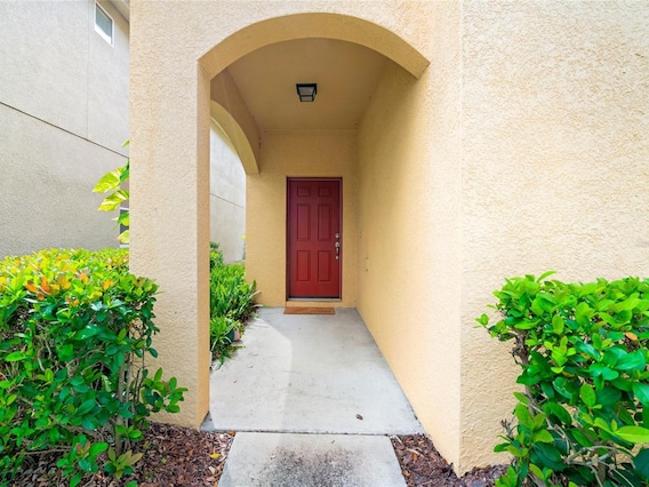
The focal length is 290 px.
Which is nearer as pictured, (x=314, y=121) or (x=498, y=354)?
(x=498, y=354)

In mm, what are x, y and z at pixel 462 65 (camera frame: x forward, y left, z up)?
(1642, -760, 986)

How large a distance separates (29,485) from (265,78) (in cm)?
394

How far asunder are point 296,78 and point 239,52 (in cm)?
152

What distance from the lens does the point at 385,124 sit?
3141 millimetres

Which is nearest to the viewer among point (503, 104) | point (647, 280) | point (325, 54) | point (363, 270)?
point (647, 280)

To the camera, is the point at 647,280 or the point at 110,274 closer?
the point at 647,280

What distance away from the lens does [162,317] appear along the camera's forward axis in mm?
1917

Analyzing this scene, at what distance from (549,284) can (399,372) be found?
1.57 metres

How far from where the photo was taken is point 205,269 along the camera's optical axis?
206 cm

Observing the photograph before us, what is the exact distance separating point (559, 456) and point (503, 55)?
1.96 metres

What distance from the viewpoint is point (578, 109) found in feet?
5.48

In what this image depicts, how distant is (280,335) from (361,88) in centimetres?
340

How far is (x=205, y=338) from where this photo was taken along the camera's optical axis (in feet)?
6.79

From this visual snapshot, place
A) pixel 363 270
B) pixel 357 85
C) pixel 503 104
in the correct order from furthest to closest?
pixel 363 270 > pixel 357 85 > pixel 503 104

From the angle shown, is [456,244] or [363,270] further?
[363,270]

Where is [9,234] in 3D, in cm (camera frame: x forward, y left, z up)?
(374, 429, 12)

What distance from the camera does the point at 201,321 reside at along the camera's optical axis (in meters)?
2.00

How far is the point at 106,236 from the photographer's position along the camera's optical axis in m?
5.66

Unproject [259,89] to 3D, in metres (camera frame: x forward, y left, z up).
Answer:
(3.76, 0.86, 2.02)

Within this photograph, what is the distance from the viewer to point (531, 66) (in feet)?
5.47

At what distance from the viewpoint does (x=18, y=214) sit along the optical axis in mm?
3865

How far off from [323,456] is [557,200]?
2.02 metres
